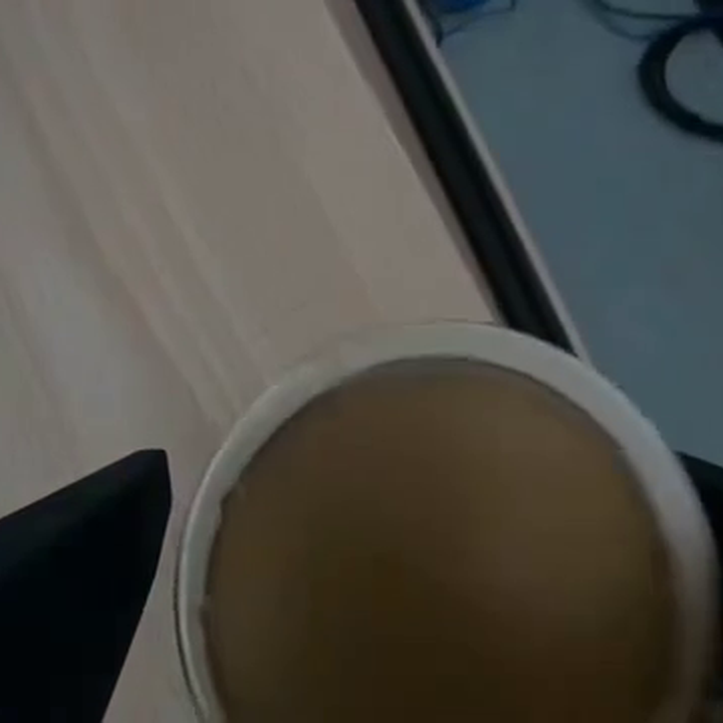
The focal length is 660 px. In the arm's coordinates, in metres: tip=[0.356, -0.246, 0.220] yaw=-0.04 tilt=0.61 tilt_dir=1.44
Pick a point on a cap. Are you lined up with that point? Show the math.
Cap: pixel (440, 531)
Where the gripper would land if it went straight down: (407, 476)
Offset right in the picture ~ -0.002 m
Offset up in the picture ~ -0.009 m
Picture right, in the arm's axes = (cos(yaw), sin(yaw)) = (cos(-0.04), sin(-0.04)) = (0.999, -0.040)
Picture up, in the arm's axes = (-sin(yaw), cos(yaw)) = (0.040, 0.999)
Move = offset right * picture right + offset up * picture up = -0.002 * (0.999, -0.040) + (-0.009) * (0.040, 0.999) = (-0.002, -0.009) m
Target = tip + move = (0.356, -0.246) + (-0.002, -0.009) = (0.354, -0.255) m
Distance to move = sqrt((-0.002)**2 + (-0.009)**2) = 0.009 m
Lined up (within 0.02 m)? 0.009 < 0.02, so yes
